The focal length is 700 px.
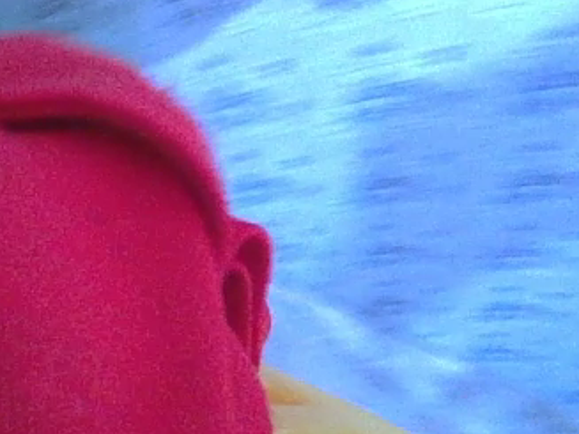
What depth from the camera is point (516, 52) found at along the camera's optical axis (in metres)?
0.345

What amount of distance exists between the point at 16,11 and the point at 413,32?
21.3 cm

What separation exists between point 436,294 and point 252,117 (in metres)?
0.239

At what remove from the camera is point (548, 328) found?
0.593 metres

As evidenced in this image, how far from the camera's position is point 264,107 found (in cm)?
40.6

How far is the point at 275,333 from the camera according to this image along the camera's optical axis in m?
0.573

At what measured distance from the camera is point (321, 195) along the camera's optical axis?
0.476 meters

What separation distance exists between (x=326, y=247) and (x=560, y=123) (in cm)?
20.3

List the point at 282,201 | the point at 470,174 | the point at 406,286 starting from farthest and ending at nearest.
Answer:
the point at 406,286 → the point at 282,201 → the point at 470,174

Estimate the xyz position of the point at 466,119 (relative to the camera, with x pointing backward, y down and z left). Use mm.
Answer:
(-391, -54, -95)

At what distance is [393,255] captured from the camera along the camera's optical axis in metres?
0.531

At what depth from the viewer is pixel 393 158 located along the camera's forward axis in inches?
16.94

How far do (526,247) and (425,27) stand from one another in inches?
8.33

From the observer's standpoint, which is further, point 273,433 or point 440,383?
point 440,383

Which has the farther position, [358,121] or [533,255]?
[533,255]

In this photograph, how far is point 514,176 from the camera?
430 millimetres

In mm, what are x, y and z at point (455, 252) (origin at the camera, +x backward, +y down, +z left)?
(-514, 24, -115)
